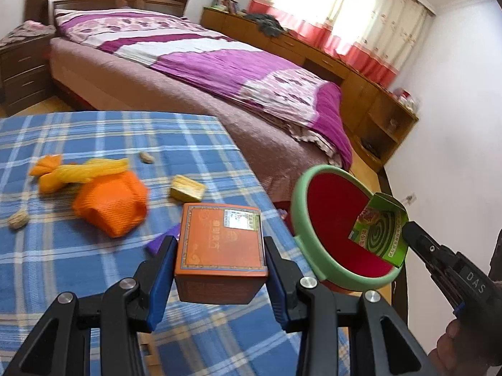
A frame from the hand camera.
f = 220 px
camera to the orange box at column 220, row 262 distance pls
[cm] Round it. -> Looks like 10 cm.
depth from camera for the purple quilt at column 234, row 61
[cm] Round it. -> Somewhere near 117 cm.
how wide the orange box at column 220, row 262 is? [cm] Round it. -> Close to 4 cm.
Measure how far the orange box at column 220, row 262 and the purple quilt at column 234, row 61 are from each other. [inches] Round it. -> roughly 52 in
